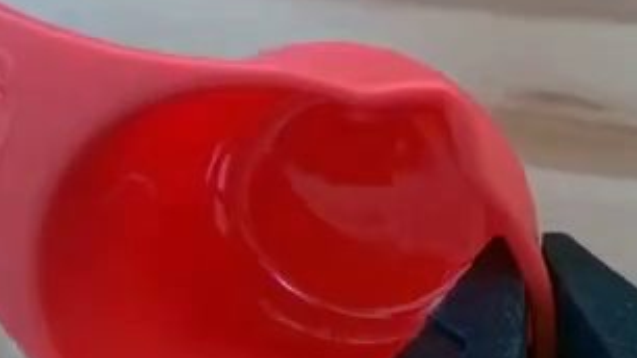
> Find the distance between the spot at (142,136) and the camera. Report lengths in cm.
10.5 centimetres
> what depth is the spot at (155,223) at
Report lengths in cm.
11.3 centimetres
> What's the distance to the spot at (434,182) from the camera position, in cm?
10.9 centimetres
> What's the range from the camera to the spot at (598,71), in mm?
181 millimetres
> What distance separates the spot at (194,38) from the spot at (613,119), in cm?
13.6 centimetres
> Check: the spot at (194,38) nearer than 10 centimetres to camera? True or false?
False
